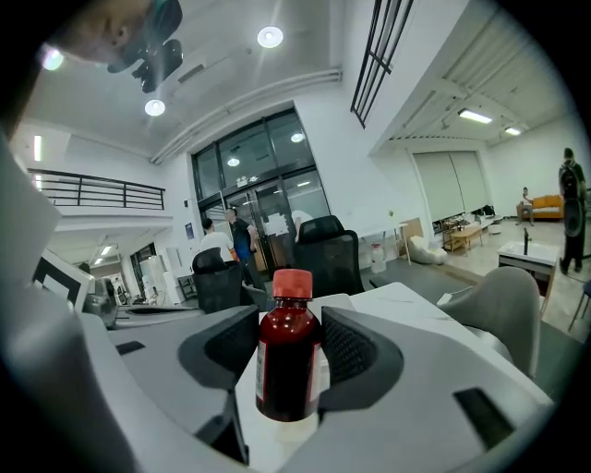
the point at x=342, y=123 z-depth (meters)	2.6
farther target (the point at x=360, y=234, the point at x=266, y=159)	point at x=266, y=159
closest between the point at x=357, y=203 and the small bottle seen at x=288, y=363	small bottle seen at x=288, y=363
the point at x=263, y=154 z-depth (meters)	3.2
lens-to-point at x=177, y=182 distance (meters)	3.3
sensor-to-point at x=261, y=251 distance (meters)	3.4
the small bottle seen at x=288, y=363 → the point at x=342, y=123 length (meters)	3.9
